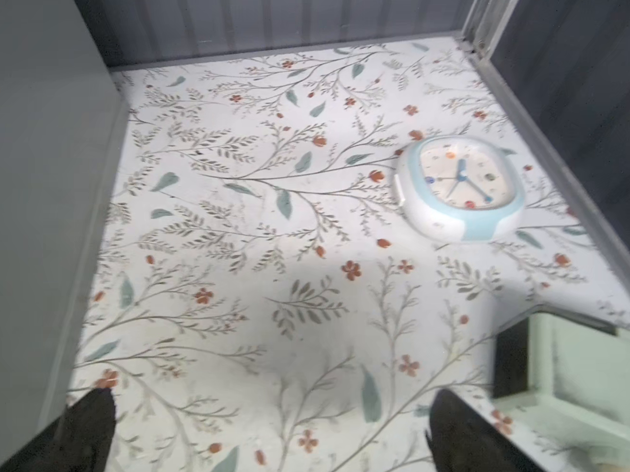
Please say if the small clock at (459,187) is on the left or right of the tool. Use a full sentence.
Horizontally, the small clock at (459,187) is offset from the gripper to the right.
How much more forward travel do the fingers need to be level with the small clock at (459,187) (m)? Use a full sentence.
Moving straight along its axis, the tool tip reaches the level of the small clock at (459,187) after 0.201m.
